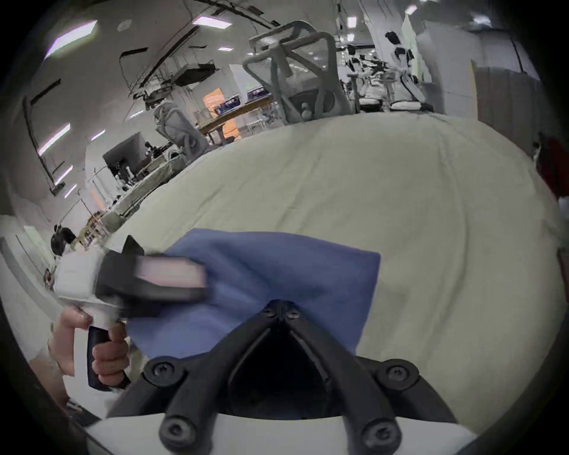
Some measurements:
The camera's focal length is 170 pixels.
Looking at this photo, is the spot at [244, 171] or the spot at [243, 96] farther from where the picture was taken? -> the spot at [243, 96]
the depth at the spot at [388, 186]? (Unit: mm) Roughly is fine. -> 225 mm
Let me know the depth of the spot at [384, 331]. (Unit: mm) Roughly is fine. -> 103 mm
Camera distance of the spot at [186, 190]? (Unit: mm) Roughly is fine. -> 558 mm
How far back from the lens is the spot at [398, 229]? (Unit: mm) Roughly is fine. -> 166 mm
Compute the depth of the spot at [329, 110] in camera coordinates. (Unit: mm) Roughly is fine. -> 814 mm
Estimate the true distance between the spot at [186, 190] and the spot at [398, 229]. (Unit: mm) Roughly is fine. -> 652 mm
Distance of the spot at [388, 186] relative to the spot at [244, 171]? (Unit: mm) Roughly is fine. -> 379 mm
